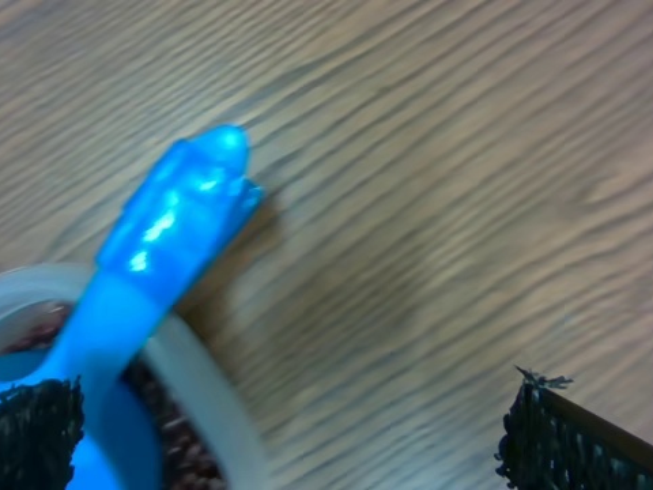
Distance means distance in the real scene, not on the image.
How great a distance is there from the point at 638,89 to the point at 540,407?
0.191 m

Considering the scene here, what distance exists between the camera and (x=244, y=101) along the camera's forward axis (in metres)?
0.193

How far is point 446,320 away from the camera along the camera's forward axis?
0.661ft

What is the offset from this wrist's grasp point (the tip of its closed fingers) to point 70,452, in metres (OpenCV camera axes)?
(-0.047, 0.008, -0.007)

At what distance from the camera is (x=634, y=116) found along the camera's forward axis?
0.211 metres

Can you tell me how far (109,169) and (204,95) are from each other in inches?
2.07

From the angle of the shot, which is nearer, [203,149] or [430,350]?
[203,149]

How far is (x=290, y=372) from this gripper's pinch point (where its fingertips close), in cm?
10.2

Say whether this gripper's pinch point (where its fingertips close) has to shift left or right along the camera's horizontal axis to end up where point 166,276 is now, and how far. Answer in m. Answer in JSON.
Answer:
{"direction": "left", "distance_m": 0.036}

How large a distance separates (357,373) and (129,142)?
143 mm

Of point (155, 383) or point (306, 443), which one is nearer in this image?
point (155, 383)

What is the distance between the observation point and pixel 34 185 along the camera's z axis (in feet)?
0.602

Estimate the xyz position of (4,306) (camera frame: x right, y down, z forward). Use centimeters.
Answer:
(-8.9, 1.7, 11.6)

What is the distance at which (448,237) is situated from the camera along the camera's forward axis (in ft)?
0.662

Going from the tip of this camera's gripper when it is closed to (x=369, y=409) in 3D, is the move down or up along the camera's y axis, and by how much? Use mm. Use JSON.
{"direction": "down", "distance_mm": 39}

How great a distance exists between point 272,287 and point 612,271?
156mm

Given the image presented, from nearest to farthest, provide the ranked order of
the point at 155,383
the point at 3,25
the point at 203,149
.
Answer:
the point at 203,149
the point at 155,383
the point at 3,25

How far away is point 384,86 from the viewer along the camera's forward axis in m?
0.199

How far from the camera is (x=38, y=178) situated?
0.184m

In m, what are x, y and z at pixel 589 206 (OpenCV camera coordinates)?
(0.120, -0.018, 0.208)

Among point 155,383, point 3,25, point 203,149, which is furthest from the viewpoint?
point 3,25

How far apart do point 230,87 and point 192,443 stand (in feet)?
0.472

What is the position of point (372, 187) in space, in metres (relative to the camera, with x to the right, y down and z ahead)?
(0.020, -0.026, 0.198)

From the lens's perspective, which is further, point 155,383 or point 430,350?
point 430,350

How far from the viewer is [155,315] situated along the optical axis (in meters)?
0.114

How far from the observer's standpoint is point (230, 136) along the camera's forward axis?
11.3 cm

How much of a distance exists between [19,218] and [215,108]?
0.321 feet
